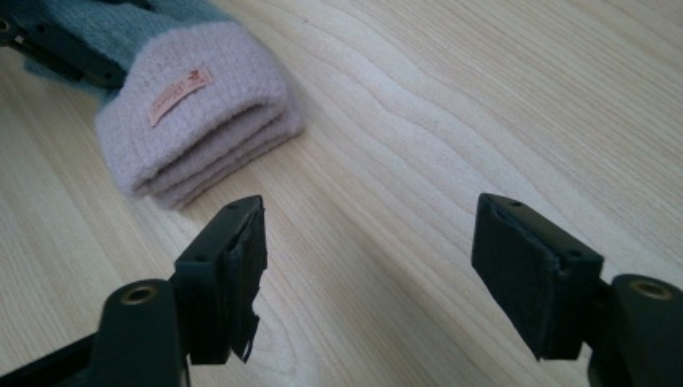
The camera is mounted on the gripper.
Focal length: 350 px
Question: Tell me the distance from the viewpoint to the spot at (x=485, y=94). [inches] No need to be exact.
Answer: 7 in

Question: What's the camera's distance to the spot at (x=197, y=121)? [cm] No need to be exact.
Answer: 14 cm

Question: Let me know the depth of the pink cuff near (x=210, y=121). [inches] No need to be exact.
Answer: 6 in

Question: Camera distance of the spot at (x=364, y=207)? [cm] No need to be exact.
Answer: 16 cm

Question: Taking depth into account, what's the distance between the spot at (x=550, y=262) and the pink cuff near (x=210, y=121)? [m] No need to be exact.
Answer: 0.13 m

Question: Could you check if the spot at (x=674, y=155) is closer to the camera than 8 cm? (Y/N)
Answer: N

